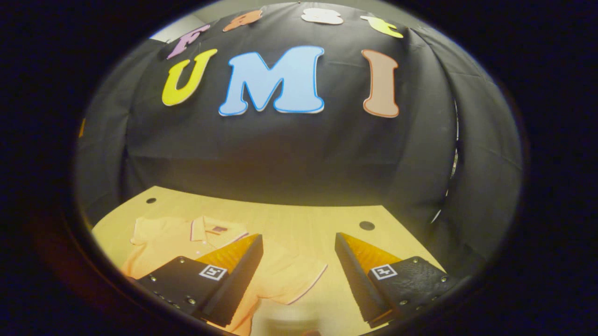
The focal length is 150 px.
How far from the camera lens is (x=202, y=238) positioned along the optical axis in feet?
0.933

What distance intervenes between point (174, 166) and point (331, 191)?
63.7cm

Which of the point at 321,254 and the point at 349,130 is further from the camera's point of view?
the point at 349,130

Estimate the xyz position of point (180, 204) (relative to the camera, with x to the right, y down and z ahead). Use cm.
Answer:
(-44.7, 13.6, 41.4)

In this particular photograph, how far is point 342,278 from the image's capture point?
0.699 feet

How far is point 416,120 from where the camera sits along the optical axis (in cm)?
38.2

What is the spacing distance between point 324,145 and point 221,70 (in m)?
0.489

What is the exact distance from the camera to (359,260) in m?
0.087

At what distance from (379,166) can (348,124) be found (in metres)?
0.200

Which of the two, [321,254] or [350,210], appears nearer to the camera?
[321,254]

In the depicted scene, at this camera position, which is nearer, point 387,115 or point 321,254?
point 321,254

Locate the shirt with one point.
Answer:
(163, 238)

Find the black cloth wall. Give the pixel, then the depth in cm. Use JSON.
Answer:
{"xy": [289, 154], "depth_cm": 45.5}

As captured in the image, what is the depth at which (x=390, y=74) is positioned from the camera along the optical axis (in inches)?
12.86

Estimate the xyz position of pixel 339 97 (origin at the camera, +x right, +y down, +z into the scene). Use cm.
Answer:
(12.0, -25.4, 38.4)

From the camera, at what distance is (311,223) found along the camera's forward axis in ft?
1.388

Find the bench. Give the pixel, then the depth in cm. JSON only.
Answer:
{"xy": [289, 220], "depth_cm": 43.5}

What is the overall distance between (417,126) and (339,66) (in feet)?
1.170

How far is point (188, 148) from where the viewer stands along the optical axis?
437 millimetres

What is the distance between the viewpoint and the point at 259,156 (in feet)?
1.491
